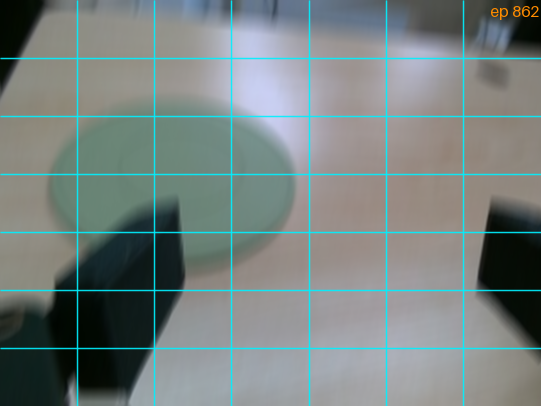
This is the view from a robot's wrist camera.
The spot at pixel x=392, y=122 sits 35.2 centimeters from the camera.
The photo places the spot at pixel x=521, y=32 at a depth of 129.6 centimeters.
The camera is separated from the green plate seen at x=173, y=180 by 25.2 centimeters.
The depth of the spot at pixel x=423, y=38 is 203.5 centimeters.
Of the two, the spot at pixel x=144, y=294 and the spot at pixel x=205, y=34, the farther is the spot at pixel x=205, y=34.
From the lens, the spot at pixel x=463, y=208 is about 28.2 centimeters away.
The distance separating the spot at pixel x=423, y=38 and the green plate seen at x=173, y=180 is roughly 222.3 centimeters.
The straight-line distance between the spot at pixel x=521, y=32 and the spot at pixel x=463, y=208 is 143.6 centimeters.
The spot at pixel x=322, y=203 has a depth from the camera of 26.3 centimeters.
